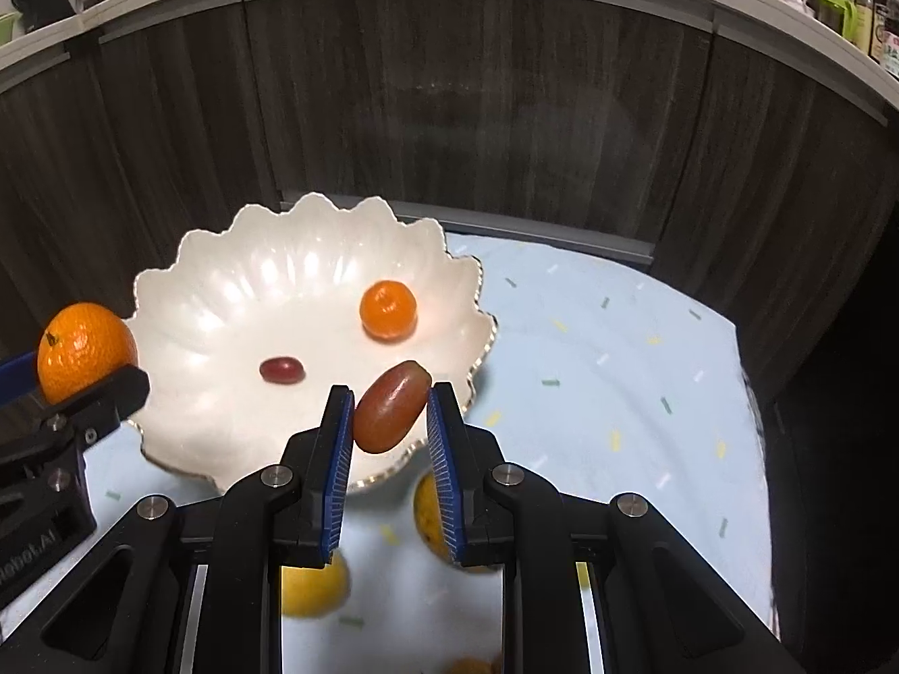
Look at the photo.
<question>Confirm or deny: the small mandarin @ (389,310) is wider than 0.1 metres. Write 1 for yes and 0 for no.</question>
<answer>0</answer>
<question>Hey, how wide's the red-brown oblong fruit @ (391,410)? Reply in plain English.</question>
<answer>Side to side, the width of the red-brown oblong fruit @ (391,410) is about 1.6 centimetres.</answer>
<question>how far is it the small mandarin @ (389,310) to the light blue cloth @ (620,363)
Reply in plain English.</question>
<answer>The segment joining the small mandarin @ (389,310) and the light blue cloth @ (620,363) has a length of 19.7 centimetres.</answer>
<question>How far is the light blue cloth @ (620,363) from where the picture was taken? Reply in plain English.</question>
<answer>The distance from the camera to the light blue cloth @ (620,363) is 30.3 centimetres.</answer>
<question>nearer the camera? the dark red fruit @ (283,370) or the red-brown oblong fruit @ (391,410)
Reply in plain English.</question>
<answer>Out of the dark red fruit @ (283,370) and the red-brown oblong fruit @ (391,410), closest to the camera is the red-brown oblong fruit.</answer>
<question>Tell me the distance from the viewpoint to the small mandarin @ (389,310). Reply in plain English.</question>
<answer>The distance between the lens and the small mandarin @ (389,310) is 31.5 centimetres.</answer>
